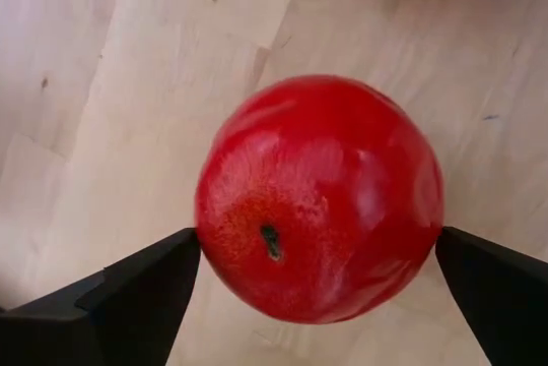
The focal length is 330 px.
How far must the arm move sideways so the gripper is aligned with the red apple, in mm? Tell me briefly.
Probably 2 millimeters to the left.
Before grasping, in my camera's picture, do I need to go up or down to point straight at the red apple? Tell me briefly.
Up from the camera's view.
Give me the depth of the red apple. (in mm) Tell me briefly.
Looks like 85 millimeters.
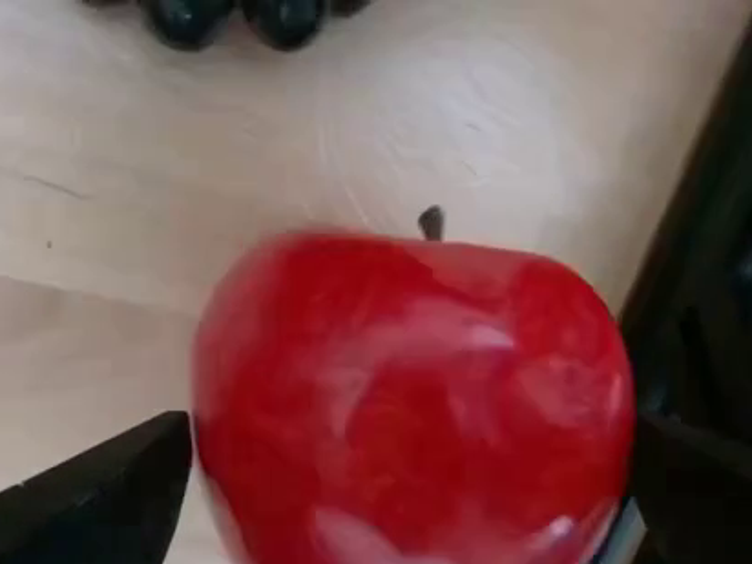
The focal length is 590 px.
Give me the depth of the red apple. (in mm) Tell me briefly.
Looks like 84 millimeters.
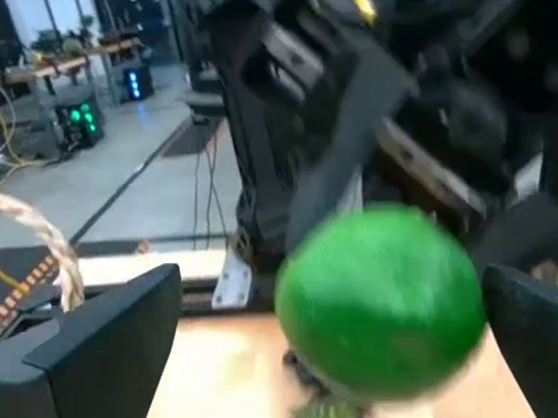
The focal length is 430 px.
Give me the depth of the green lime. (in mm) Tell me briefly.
Looks like 89 millimeters.
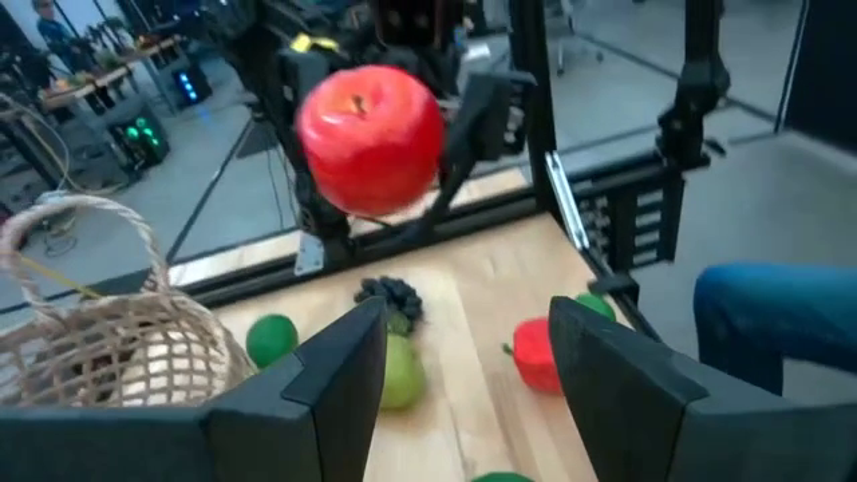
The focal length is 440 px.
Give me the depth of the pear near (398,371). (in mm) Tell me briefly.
Looks like 473 millimeters.
